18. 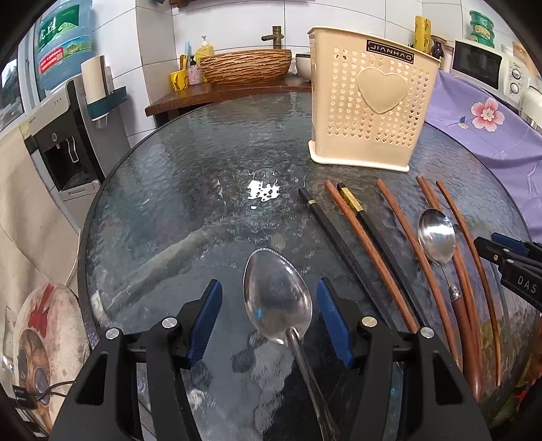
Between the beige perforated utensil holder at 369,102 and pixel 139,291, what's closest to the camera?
pixel 139,291
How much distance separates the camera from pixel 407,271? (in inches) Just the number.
5.1
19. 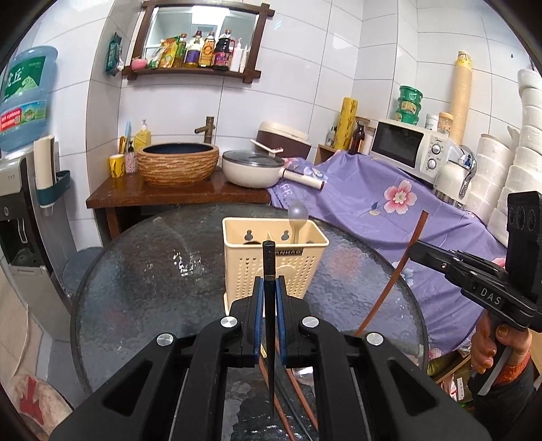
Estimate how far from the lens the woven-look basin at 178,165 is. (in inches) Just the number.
27.7
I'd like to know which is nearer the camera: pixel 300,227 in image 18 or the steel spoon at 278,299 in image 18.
steel spoon at 278,299 in image 18
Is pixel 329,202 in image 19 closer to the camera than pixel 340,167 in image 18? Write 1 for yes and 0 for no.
0
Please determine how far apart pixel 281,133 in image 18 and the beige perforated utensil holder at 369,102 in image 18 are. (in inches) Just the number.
6.1
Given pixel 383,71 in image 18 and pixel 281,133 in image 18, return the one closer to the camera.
pixel 383,71 in image 18
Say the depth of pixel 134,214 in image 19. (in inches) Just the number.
35.1
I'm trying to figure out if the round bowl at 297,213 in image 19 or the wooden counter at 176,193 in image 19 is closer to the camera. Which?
round bowl
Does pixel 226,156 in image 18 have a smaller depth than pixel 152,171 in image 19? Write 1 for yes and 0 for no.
1
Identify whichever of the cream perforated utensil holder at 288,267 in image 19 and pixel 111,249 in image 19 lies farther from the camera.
pixel 111,249 in image 19
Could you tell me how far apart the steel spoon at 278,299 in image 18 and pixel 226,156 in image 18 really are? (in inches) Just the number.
7.9
